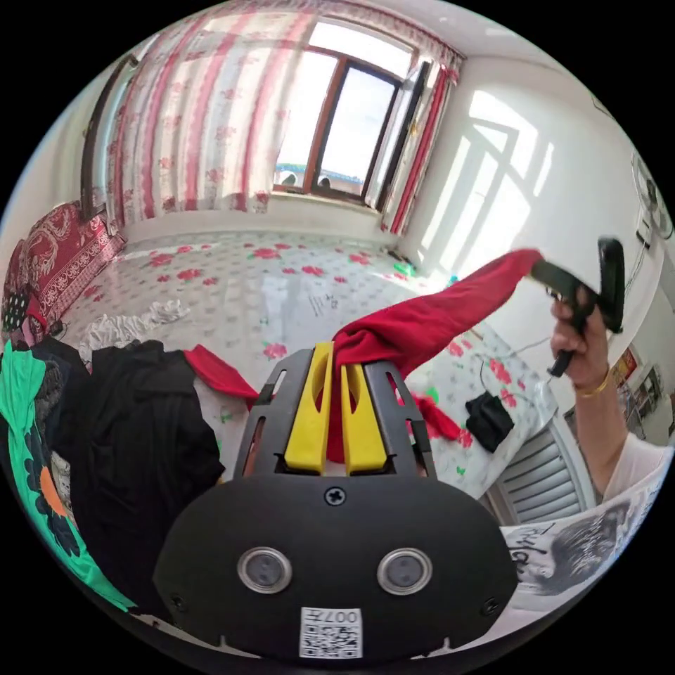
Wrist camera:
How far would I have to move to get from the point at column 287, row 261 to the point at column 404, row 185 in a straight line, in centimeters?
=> 155.8
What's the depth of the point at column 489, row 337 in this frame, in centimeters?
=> 137.1
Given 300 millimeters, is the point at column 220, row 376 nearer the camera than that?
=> No
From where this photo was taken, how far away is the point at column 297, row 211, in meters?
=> 1.715
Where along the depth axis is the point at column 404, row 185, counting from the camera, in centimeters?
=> 168.6
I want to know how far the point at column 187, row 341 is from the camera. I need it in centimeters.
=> 74.3
